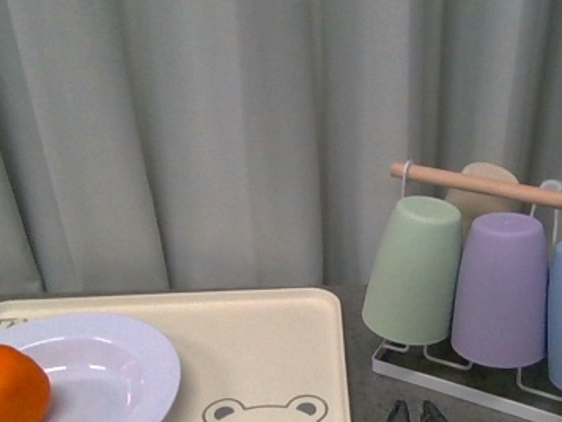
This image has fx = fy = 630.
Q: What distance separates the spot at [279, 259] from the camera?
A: approx. 27.7 in
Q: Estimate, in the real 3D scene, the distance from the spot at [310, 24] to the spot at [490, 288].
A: approx. 12.0 in
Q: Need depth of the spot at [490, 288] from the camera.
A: approx. 18.1 in
